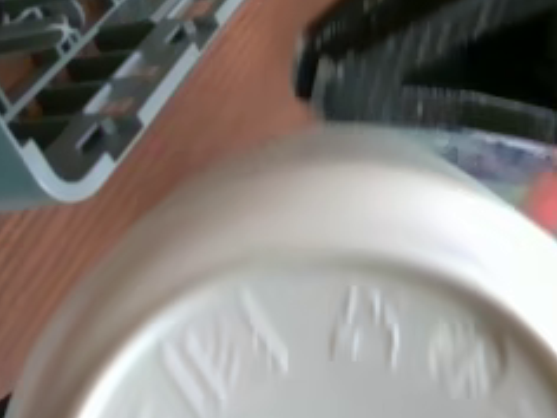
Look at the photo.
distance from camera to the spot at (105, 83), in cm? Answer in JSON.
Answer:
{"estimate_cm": 41}
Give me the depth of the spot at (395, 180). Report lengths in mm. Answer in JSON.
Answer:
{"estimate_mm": 66}
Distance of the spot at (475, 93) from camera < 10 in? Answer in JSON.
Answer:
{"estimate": true}
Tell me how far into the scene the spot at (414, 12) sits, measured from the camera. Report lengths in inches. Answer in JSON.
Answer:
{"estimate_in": 5}
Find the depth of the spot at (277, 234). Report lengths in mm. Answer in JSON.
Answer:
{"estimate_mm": 62}
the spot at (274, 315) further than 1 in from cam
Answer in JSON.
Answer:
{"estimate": true}
